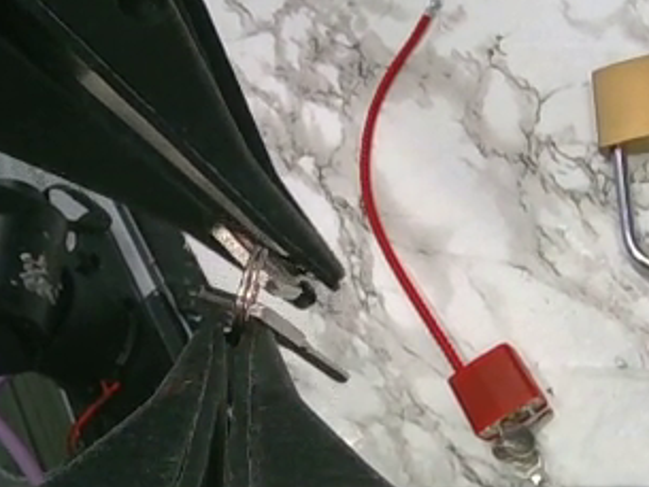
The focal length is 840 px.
Query: How broad is the small red plastic lock block? Measure in cm. Format: JSON
Result: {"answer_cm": 3.4}
